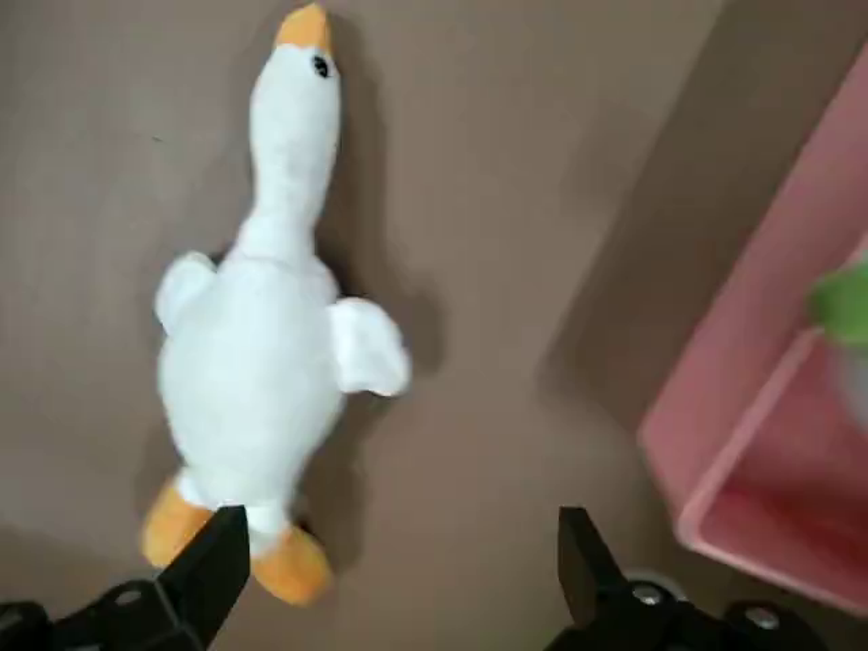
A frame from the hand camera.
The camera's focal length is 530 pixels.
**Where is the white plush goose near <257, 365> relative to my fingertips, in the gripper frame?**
left: 84 millimetres, up: 22 millimetres, forward: 118 millimetres

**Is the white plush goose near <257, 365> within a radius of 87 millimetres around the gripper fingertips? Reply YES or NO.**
NO

